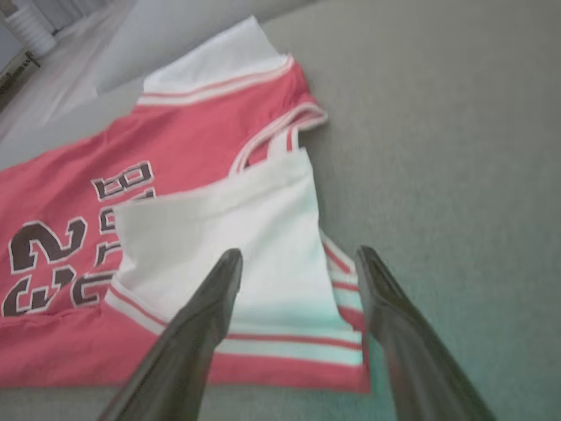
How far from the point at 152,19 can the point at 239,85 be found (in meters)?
0.55

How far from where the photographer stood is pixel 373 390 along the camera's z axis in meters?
0.13

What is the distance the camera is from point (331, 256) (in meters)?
0.16

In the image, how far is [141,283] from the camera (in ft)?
0.60

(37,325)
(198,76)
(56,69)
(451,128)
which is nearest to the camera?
(451,128)

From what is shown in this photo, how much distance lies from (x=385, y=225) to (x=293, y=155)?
7.1 centimetres

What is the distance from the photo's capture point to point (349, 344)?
0.432 ft

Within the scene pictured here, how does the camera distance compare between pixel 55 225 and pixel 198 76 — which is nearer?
pixel 55 225

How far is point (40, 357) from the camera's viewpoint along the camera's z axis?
0.19 meters

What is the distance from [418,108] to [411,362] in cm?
18.5

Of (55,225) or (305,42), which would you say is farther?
(305,42)

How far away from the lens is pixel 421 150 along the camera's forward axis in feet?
0.59

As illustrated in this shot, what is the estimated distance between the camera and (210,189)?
0.20m

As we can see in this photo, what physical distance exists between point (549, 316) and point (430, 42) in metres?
0.22

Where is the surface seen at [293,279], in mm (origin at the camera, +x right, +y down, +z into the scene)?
(7, 37, 149)

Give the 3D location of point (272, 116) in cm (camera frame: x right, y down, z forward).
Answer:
(-0.6, -7.3, 23.1)

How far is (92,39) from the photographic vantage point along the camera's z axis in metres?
2.51

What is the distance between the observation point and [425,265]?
0.15 m

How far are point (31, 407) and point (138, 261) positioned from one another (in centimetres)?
14.0

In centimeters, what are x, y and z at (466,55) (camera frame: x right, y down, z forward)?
(13.9, -11.7, 21.4)

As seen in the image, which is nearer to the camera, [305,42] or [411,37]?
[411,37]

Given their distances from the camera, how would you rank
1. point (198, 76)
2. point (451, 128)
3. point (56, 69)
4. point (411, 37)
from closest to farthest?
1. point (451, 128)
2. point (411, 37)
3. point (198, 76)
4. point (56, 69)

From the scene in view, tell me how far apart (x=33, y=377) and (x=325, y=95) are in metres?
0.30
